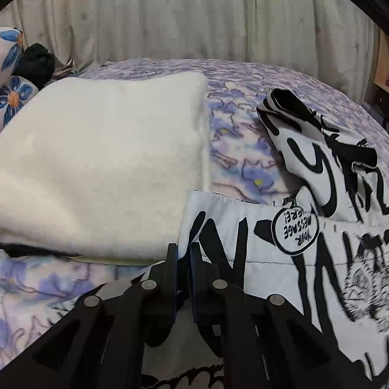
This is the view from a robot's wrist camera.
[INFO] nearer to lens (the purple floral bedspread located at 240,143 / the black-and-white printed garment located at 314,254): The black-and-white printed garment.
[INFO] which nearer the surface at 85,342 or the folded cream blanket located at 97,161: The surface at 85,342.
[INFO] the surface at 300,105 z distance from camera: 20.6 cm.
